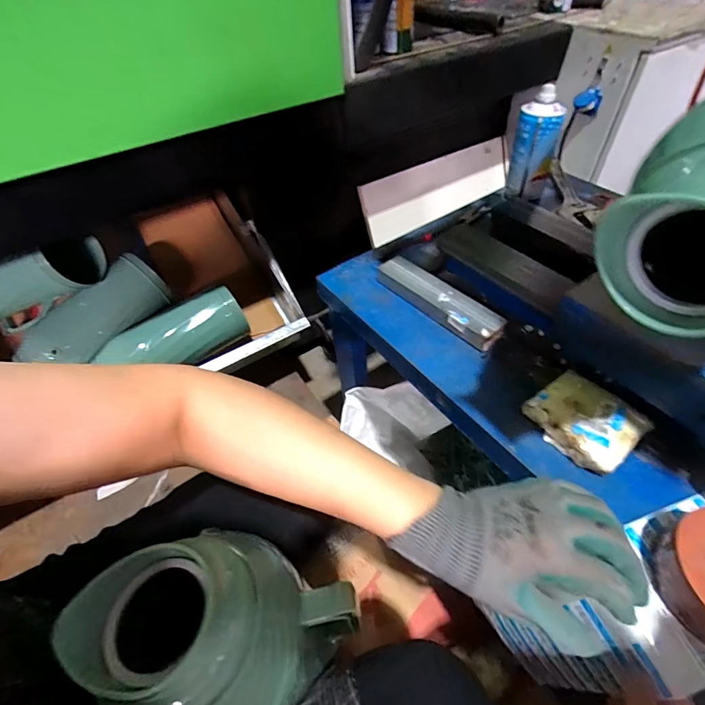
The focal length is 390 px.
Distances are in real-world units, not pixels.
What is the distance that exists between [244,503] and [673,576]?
410 millimetres

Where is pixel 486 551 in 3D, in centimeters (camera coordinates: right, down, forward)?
(9.6, 14.2, 27.8)

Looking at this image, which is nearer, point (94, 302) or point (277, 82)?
point (277, 82)

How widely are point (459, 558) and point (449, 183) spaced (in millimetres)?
1138

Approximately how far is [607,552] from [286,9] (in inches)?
26.27

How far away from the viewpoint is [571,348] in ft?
1.45

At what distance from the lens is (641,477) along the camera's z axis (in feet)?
1.26

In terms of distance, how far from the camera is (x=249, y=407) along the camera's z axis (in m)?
0.32

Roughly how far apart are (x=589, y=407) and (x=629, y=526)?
115 millimetres

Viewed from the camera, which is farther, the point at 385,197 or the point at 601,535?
the point at 385,197

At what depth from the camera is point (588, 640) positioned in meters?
0.27

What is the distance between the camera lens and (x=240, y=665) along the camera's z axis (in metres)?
0.25

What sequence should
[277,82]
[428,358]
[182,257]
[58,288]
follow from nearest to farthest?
[428,358]
[277,82]
[58,288]
[182,257]

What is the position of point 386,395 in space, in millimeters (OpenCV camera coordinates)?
(66, 81, 750)

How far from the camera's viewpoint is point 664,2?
3.384 ft

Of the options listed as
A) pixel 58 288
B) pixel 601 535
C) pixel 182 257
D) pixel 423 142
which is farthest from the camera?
pixel 182 257

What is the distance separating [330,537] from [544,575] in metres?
0.26

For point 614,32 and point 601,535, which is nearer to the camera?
point 601,535

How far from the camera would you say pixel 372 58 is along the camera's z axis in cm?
78.5

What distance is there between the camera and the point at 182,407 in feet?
0.98

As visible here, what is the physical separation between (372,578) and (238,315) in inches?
26.87

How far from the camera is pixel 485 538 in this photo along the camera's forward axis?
0.923ft

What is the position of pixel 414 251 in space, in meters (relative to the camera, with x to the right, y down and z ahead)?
(0.108, -0.176, 0.665)
